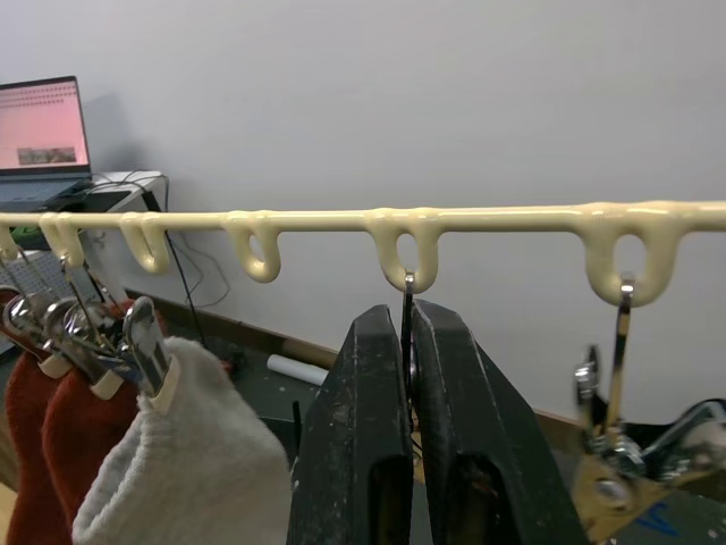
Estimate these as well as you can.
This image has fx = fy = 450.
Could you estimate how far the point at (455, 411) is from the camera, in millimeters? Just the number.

64

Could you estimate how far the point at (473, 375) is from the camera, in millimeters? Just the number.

71

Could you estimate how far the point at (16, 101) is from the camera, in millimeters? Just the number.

1026

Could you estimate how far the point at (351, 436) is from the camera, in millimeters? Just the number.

62

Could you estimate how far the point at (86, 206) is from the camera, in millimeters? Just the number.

941

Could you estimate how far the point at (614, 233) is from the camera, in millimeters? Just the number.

98

